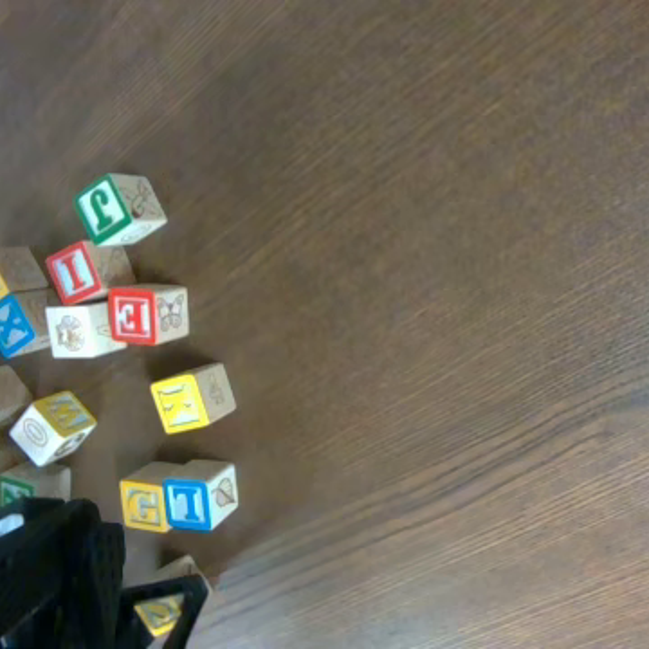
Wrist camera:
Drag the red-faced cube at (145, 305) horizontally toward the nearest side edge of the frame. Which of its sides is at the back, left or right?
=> right
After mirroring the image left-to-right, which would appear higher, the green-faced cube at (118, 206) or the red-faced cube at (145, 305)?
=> the green-faced cube
